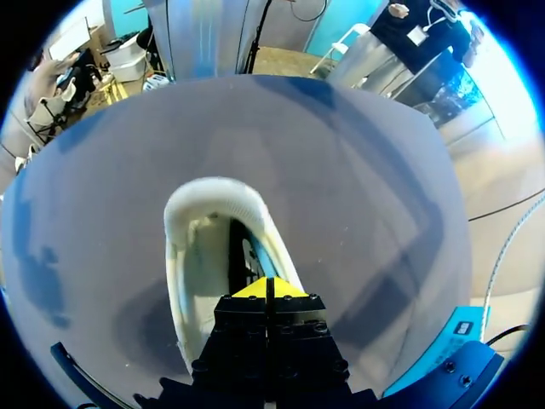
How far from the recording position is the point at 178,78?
464 mm

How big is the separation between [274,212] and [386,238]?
0.563ft

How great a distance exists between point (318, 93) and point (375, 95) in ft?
0.65

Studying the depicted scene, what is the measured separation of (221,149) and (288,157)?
82 millimetres

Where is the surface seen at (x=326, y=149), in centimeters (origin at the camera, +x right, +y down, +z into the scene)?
(7.7, -8.3, 23.5)

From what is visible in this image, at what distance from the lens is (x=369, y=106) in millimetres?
301

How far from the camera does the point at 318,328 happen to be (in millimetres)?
65

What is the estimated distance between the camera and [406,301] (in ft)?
0.68

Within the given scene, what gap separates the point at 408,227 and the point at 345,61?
0.77 m

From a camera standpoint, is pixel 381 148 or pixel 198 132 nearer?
pixel 198 132

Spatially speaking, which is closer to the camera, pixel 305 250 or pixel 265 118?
pixel 305 250

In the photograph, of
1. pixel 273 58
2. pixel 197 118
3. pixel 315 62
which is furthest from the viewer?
pixel 315 62

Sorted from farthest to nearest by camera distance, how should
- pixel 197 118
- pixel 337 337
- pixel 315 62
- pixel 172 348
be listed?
pixel 315 62
pixel 197 118
pixel 337 337
pixel 172 348

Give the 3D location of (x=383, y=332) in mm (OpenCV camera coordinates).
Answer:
(171, 189, 185)

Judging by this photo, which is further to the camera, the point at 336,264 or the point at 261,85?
the point at 261,85

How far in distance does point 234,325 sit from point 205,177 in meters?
0.16

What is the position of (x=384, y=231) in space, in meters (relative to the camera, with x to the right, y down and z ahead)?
(0.166, 0.033, 0.225)

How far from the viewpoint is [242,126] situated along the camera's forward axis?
0.21 meters

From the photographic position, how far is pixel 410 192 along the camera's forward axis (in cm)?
26.4

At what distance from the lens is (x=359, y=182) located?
234 millimetres

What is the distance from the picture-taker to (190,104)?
0.21 m

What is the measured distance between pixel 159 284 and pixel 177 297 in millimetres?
85

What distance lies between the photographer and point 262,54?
1.40m
